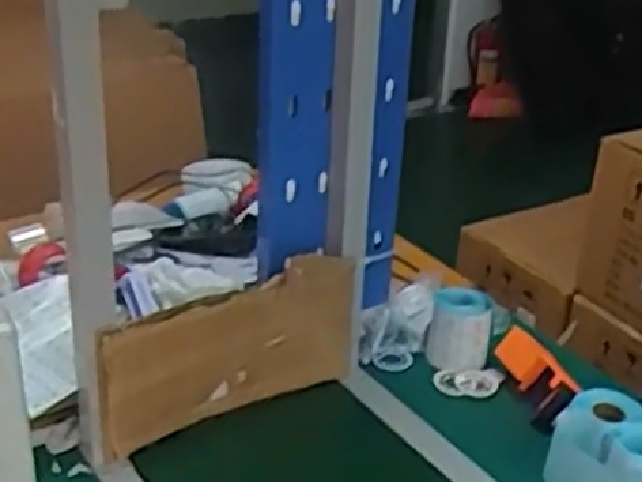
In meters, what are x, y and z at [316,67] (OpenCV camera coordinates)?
(-0.005, -0.200, 1.086)

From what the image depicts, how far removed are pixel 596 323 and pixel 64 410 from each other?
1.192m

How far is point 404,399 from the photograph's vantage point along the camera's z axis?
1.297 meters

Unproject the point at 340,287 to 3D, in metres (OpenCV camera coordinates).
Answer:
(0.025, 0.060, 1.188)

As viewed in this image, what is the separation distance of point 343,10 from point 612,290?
1089 mm

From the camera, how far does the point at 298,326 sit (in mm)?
1174

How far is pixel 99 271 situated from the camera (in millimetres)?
1225

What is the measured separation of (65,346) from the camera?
1179 millimetres

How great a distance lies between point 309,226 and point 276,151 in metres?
0.147

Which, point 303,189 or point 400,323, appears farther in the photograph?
point 400,323

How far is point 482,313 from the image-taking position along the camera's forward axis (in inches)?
50.84

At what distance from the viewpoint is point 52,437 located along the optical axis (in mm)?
1166

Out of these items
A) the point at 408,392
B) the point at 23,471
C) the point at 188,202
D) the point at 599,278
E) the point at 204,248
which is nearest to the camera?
the point at 23,471

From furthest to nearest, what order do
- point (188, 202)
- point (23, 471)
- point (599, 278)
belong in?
point (599, 278), point (188, 202), point (23, 471)

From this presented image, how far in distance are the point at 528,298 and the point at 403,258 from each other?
0.882 meters

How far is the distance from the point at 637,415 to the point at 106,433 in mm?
638

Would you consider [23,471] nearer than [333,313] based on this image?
Yes

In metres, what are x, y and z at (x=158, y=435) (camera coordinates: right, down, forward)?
(-0.198, 0.237, 1.150)

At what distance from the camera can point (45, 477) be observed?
3.666ft

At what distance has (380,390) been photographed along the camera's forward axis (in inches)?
51.04

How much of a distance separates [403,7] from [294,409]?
558 millimetres

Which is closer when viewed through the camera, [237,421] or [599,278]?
[237,421]

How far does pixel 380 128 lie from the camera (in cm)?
117.9
